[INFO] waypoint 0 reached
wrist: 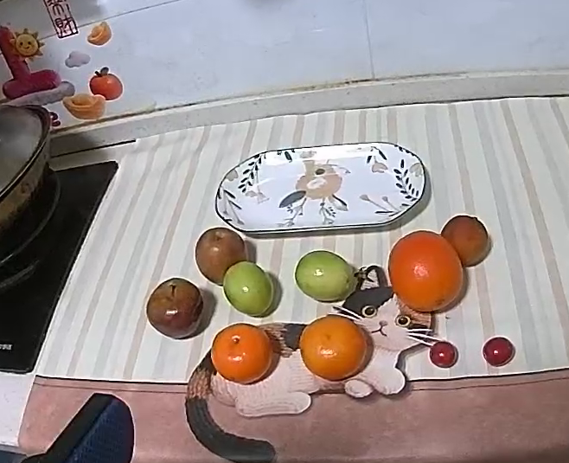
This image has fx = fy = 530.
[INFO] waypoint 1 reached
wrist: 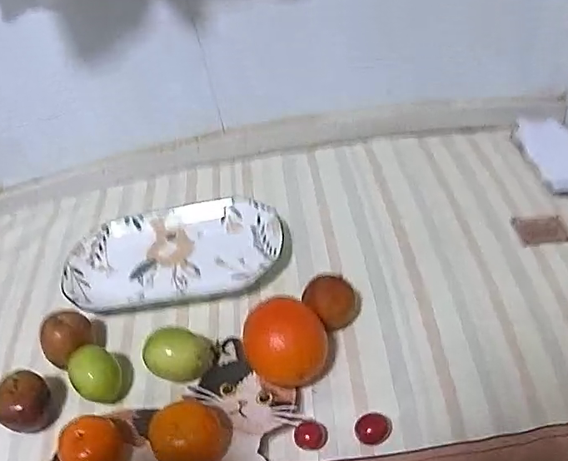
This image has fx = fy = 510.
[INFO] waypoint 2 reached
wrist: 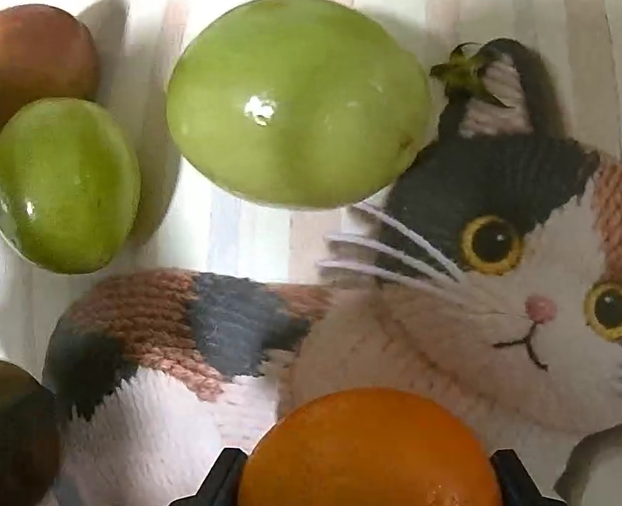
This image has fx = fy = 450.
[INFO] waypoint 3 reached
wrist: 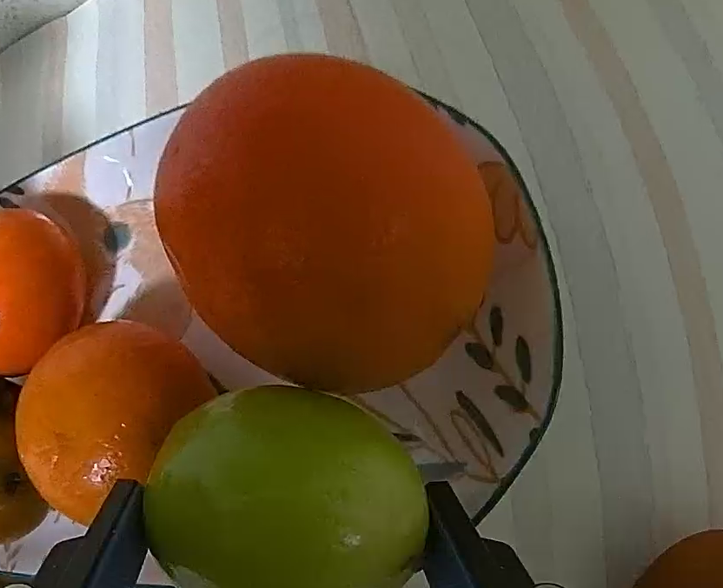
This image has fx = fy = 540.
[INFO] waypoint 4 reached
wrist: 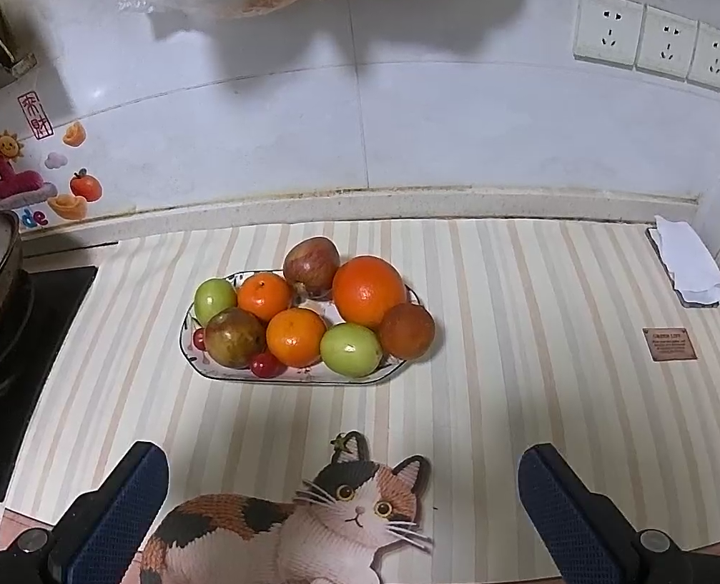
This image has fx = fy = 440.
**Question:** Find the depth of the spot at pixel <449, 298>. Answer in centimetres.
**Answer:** 52.9 cm

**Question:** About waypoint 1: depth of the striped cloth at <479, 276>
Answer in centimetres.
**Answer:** 55.2 cm

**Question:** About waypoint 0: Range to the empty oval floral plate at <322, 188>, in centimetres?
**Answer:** 71.9 cm

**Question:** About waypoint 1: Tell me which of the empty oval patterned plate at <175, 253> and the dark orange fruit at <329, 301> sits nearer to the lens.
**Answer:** the dark orange fruit

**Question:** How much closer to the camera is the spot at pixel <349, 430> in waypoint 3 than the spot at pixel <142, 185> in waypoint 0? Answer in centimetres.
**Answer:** 72.7 cm

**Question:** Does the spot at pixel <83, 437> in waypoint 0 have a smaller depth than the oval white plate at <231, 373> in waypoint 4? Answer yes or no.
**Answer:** yes

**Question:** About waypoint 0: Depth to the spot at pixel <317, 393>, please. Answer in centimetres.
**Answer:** 52.1 cm

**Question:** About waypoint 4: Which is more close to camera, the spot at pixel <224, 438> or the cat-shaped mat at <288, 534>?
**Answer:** the cat-shaped mat at <288, 534>

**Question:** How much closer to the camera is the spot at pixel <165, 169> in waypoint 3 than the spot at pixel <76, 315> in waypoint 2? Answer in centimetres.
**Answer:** 5.3 cm

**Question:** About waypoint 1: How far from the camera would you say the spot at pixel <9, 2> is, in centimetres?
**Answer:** 56.4 cm

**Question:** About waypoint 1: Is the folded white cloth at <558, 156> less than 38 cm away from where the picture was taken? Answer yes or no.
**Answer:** no

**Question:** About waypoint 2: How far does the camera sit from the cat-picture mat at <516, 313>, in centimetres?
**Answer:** 11.3 cm

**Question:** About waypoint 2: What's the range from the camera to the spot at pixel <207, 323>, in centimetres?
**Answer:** 14.5 cm

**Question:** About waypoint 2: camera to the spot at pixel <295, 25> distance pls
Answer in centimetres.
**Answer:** 8.9 cm

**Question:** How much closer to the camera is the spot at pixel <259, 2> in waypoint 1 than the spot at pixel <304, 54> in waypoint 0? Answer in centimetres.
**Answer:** 17.0 cm

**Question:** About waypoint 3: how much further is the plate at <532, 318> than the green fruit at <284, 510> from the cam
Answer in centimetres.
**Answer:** 5.1 cm

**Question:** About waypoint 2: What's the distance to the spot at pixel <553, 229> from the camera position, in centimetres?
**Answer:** 11.1 cm

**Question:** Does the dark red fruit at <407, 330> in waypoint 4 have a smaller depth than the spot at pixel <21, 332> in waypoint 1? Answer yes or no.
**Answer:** yes

